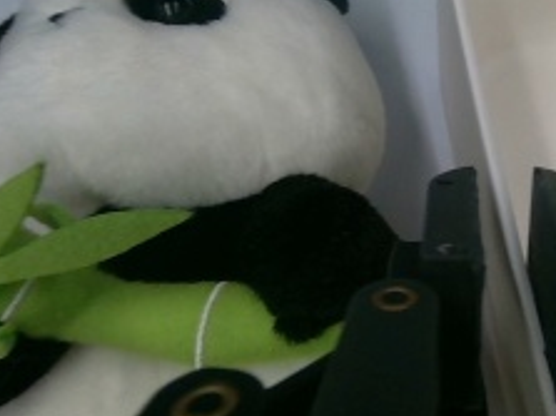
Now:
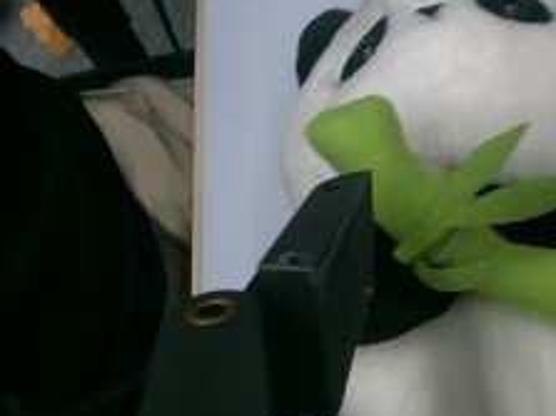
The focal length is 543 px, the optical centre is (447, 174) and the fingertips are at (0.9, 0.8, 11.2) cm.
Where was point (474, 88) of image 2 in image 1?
[87, 108]
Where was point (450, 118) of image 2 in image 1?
[62, 144]
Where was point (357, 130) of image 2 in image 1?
out of view
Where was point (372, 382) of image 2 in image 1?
out of view
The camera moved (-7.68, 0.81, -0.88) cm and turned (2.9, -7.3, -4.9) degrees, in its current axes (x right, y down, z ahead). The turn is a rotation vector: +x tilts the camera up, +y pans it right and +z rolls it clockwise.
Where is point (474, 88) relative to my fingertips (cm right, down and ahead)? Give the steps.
Match in image 1: (87, 108)
Lens distortion: small
With the camera's turn undone = (87, 108) rotated by (-2.9, 7.3, 4.9) degrees = (186, 114)
Shift in x = 186 - 474 = -288 px
Pixels from centre = 186 - 447 = -261 px
Depth = (focal length * move right - pixels from centre * move ahead) / shift = (543 * (-7.68) - (-261) * (-0.88)) / (-288) = (-4170.24 - 229.68) / (-288) = -4399.92 / (-288) = 15.3 cm
Right of the camera = (x - centre x) * depth / focal length = (474 - 447) * 15.3 / 543 = 0.8 cm
Down from the camera = (y - centre y) * depth / focal length = (88 - 174) * 15.3 / 543 = -2.4 cm
Offset = (right, down, depth) - fingertips = (0.8, -2.4, 15.3) - (0.9, 0.8, 11.2) = (-0.1, -3.2, 4.1) cm
Between the fingers? no
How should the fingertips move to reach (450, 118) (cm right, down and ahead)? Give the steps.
Match in image 1: (62, 144)
Lens distortion: small
With the camera's turn undone = (62, 144) rotated by (-2.9, 7.3, 4.9) degrees = (161, 145)
Shift in x = 161 - 450 = -289 px
Pixels from centre = 161 - 447 = -286 px
Depth = (focal length * move right - pixels from centre * move ahead) / shift = (543 * (-7.68) - (-286) * (-0.88)) / (-289) = (-4170.24 - 251.68) / (-289) = -4421.92 / (-289) = 15.3 cm
Right of the camera = (x - centre x) * depth / focal length = (450 - 447) * 15.3 / 543 = 0.1 cm
Down from the camera = (y - centre y) * depth / focal length = (118 - 174) * 15.3 / 543 = -1.6 cm
Offset = (right, down, depth) - fingertips = (0.1, -1.6, 15.3) - (0.9, 0.8, 11.2) = (-0.8, -2.4, 4.1) cm
Between the fingers? no
